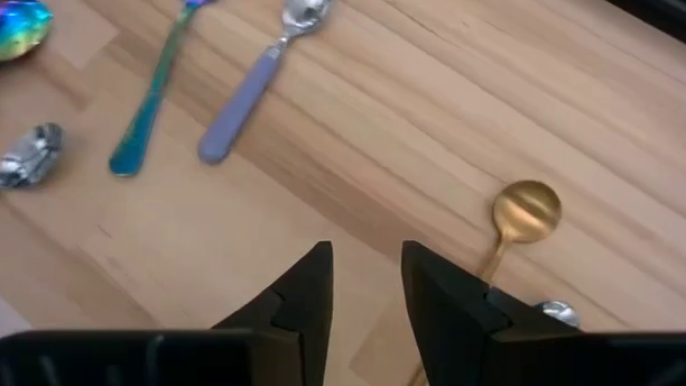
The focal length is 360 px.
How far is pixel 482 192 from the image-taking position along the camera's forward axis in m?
0.242

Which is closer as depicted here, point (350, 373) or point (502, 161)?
point (350, 373)

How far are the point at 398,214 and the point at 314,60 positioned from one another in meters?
0.128

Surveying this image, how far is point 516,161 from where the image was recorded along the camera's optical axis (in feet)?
0.820

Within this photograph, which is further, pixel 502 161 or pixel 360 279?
pixel 502 161

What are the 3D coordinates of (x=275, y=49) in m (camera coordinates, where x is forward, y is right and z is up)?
(0.259, -0.048, 0.102)

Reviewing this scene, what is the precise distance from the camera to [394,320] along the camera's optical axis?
0.216m

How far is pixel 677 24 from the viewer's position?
0.925 feet

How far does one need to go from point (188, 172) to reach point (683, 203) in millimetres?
332

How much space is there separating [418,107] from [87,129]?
0.227 metres

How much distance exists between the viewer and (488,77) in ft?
0.879

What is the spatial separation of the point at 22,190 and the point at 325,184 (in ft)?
0.635

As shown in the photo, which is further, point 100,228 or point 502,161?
point 502,161

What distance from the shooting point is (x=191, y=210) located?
22.9cm

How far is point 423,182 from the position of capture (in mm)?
242

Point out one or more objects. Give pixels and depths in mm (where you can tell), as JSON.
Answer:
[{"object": "gold spoon", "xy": [522, 212], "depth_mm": 227}, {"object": "silver bowl", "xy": [557, 313]}]

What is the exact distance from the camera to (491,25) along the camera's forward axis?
28.2 centimetres

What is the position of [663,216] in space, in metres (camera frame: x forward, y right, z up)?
(0.243, 0.214, -0.015)
